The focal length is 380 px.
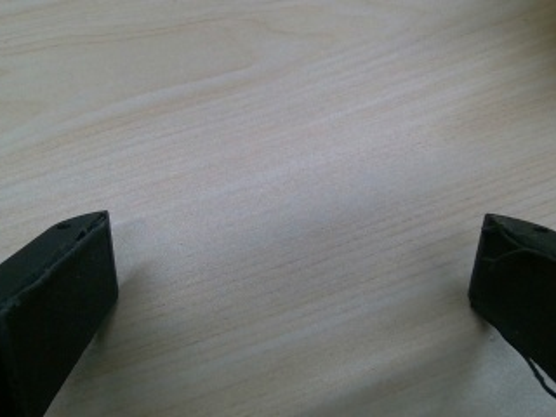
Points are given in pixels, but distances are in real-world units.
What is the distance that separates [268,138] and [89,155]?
0.057 m

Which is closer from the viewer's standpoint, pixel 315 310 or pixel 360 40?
pixel 315 310

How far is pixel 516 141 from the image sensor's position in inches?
4.87

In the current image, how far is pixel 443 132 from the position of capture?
0.407 feet

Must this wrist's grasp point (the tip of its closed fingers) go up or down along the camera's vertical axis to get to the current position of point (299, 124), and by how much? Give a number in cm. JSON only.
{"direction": "up", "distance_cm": 3.5}

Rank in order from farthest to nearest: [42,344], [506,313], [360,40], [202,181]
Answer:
[360,40] → [202,181] → [506,313] → [42,344]

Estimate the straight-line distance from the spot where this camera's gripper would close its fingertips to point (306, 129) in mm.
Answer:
35

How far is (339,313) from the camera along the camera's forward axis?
98 mm

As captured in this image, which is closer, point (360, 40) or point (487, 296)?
point (487, 296)

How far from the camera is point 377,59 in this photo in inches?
5.43

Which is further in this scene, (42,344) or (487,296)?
(487,296)

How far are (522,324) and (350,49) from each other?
105mm

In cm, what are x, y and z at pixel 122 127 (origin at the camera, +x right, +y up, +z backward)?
(-5.1, 2.6, -12.1)

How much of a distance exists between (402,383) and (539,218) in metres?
0.063

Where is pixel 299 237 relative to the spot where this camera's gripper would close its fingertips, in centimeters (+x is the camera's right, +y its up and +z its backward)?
(0.3, -0.1, 0.7)

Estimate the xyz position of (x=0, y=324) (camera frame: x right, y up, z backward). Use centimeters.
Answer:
(-3.9, -1.6, -5.1)

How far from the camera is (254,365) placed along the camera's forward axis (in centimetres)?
9.2

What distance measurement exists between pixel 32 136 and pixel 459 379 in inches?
5.60

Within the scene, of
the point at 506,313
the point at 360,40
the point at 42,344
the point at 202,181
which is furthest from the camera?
the point at 360,40

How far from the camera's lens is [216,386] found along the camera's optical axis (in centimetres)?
9.0

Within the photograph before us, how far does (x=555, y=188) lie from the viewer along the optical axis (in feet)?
0.382

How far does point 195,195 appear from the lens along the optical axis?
0.365 feet

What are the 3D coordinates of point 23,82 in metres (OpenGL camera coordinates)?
(-0.090, 0.045, -0.128)

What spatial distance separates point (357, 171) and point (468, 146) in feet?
0.122

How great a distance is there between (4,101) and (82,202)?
0.172 ft

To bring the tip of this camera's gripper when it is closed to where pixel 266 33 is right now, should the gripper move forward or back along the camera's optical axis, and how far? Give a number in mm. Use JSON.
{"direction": "forward", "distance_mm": 28}

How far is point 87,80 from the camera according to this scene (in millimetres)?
129
